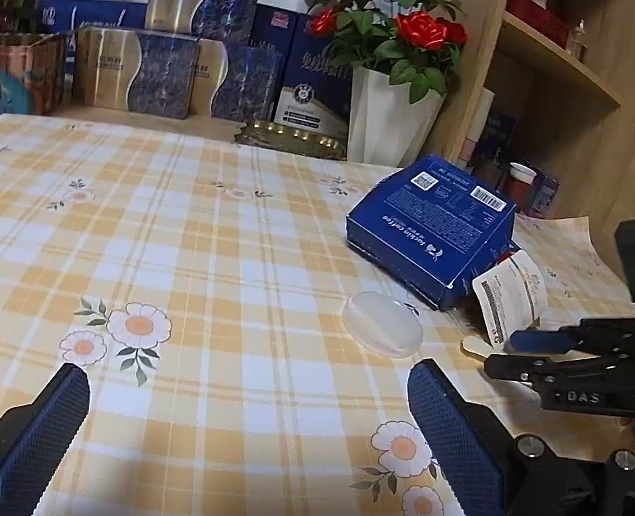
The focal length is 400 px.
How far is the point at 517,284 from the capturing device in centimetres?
34.1

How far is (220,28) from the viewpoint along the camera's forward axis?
65.4cm

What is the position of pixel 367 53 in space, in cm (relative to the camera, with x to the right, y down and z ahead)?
(9.2, -32.5, 57.8)

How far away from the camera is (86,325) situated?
0.661ft

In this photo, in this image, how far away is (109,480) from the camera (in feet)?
0.443

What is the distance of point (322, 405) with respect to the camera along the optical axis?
8.50 inches

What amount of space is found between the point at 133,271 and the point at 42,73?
0.519m

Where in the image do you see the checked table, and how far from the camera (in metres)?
[184, 235], 0.316 metres

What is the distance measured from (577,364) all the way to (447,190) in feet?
0.764

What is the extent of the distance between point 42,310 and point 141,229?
0.121 meters

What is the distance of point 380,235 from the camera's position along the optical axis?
0.342m

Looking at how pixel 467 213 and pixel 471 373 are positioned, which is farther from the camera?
pixel 467 213

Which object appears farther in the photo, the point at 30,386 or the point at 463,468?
the point at 30,386

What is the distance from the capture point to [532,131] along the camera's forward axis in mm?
952

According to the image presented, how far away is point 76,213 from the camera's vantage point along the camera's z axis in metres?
0.290

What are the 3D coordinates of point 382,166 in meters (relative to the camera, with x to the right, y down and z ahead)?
(0.117, -0.158, 0.678)

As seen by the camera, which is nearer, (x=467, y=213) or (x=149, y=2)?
(x=467, y=213)

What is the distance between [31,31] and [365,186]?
0.788 meters
